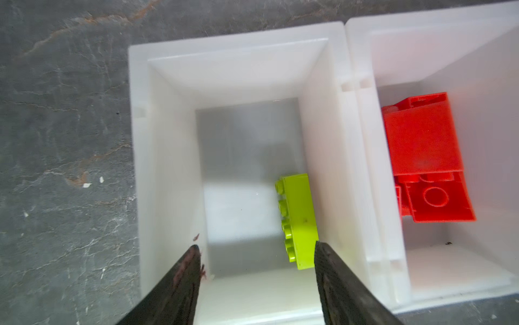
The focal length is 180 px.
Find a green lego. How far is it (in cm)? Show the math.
Location: (292, 186)
Opposite edges: (281, 224), (315, 219)
Size in the image = √((315 - 281)² + (224 - 219)²) = 34 px
Real size ≈ 2.7 cm
Depth = focal length × real size / size in the image = 180 × 2.7 / 34 = 14.3 cm
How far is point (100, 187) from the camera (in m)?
0.169
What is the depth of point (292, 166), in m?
0.169
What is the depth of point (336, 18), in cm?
18.3
